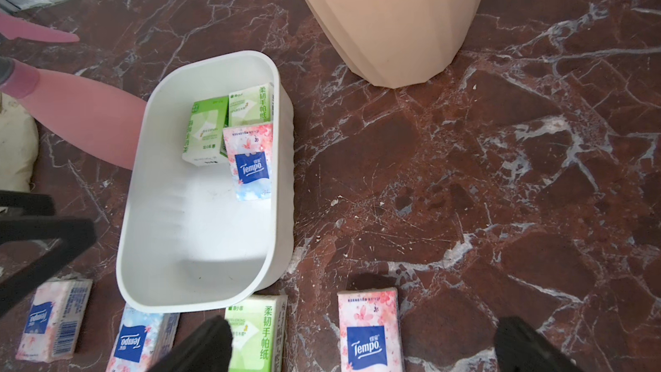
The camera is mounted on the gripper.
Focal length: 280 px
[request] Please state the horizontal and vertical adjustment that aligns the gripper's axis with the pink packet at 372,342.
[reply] right by 0.7 centimeters; down by 13.8 centimeters
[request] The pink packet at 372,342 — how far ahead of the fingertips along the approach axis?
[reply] 8.4 centimeters
